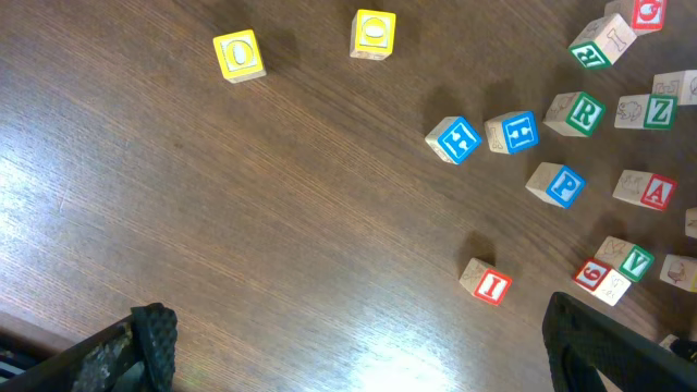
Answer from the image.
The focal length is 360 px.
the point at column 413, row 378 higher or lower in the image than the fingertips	Lower
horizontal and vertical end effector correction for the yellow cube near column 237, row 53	Left: 0.08 m, up: 0.05 m
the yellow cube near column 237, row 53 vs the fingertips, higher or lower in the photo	Higher
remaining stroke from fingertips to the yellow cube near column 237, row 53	0.21 m
